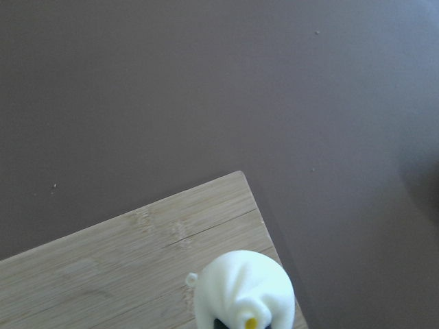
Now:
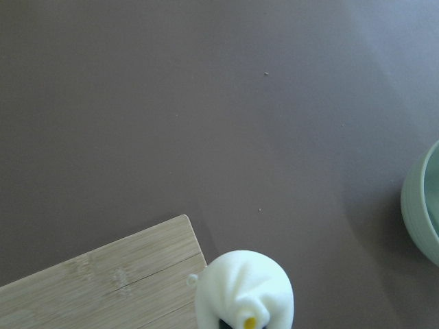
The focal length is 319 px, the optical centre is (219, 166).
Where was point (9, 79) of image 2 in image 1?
[62, 36]
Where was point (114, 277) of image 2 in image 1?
[173, 230]
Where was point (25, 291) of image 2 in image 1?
[88, 241]
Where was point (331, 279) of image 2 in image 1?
[387, 240]
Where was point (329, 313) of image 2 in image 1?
[385, 274]
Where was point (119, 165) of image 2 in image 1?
[171, 122]
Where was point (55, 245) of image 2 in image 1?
[113, 199]
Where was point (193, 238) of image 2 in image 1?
[248, 194]
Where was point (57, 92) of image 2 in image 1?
[108, 49]
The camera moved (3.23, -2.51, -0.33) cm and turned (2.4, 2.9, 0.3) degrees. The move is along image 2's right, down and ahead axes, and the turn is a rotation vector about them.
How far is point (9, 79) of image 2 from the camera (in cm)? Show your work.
Same point in image 1: (62, 36)
Lens distortion: small
Without the rotation = (62, 36) rotated by (-2.4, -2.9, -0.3) degrees = (44, 49)
Parallax in x = 44 - 9 = 35 px
Pixels from centre = 44 - 219 = -175 px
Depth = (focal length * move right - pixels from centre * move ahead) / parallax = (319 * 3.23 - (-175) * (-0.33)) / 35 = (1030.37 - 57.75) / 35 = 972.62 / 35 = 27.8 cm
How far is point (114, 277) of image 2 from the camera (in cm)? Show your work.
Same point in image 1: (173, 230)
Lens distortion: small
Without the rotation = (173, 230) rotated by (-2.4, -2.9, -0.3) degrees = (156, 245)
Parallax in x = 156 - 114 = 42 px
Pixels from centre = 156 - 219 = -63 px
Depth = (focal length * move right - pixels from centre * move ahead) / parallax = (319 * 3.23 - (-63) * (-0.33)) / 42 = (1030.37 - 20.79) / 42 = 1009.58 / 42 = 24.0 cm
